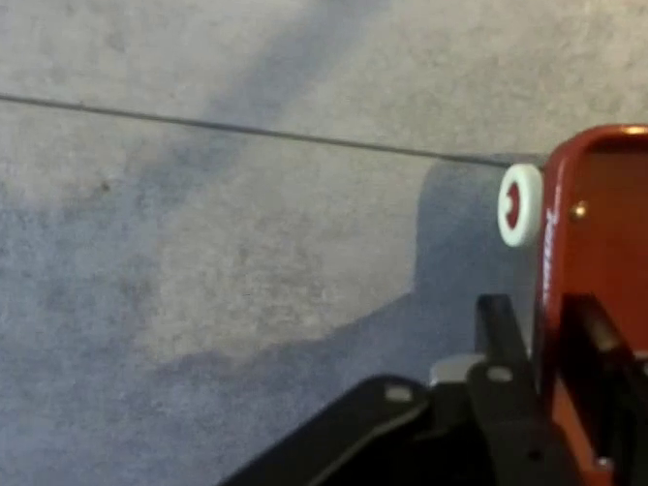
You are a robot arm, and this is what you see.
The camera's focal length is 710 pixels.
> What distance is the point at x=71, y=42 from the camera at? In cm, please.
Roughly 17.9cm from the viewpoint.
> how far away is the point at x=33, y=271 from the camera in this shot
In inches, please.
The camera is 7.5in from the point at x=33, y=271.
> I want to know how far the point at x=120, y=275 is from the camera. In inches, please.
Close to 7.6in.
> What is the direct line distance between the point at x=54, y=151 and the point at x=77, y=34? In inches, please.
Best guess: 1.1in.
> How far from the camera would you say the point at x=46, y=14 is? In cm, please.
That's 17.8cm.
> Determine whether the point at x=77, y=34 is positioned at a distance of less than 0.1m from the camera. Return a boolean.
false
